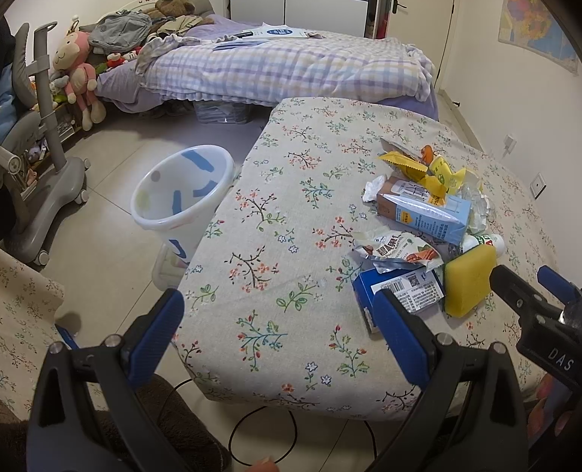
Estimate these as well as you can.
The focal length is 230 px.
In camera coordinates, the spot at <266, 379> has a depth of 175 millimeters.
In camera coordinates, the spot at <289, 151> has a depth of 362 millimeters.
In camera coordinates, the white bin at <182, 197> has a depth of 439 millimeters.
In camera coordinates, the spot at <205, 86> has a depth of 649 millimeters.
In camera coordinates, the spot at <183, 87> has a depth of 689 millimeters.
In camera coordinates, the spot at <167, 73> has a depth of 671 millimeters.
